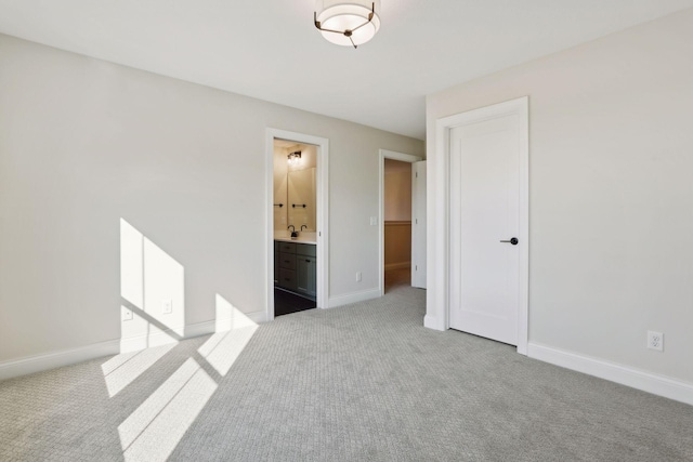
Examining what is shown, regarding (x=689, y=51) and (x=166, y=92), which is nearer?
(x=689, y=51)

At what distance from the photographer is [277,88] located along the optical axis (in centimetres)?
331

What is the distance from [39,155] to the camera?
2494 mm

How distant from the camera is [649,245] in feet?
7.34

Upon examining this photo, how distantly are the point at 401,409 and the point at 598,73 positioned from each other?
8.83 ft

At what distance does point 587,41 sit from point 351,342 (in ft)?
9.90

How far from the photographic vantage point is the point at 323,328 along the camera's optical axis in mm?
3477

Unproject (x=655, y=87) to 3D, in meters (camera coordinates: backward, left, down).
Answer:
(-2.20, -2.02, -0.94)

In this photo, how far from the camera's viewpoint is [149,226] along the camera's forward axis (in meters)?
2.96

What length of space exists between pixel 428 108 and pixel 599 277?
7.11ft

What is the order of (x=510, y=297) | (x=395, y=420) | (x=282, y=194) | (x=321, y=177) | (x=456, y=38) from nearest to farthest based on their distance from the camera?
(x=395, y=420), (x=456, y=38), (x=510, y=297), (x=321, y=177), (x=282, y=194)

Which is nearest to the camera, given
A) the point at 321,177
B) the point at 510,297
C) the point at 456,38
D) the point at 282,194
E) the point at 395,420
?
the point at 395,420

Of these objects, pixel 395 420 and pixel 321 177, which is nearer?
pixel 395 420

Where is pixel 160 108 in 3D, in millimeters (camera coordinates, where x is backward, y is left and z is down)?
(-3014, 1664, -1096)

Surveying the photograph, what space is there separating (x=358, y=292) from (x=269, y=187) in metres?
1.90

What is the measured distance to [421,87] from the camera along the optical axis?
3307 millimetres

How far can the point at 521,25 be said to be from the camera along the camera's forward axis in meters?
2.26

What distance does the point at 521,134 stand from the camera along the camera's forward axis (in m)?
2.82

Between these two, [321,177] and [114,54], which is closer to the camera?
[114,54]

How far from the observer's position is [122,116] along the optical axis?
2.83 m

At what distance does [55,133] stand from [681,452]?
4339 mm

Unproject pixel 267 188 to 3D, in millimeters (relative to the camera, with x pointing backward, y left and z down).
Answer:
(-3668, 856, -461)

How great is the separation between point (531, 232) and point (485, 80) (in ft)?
4.68
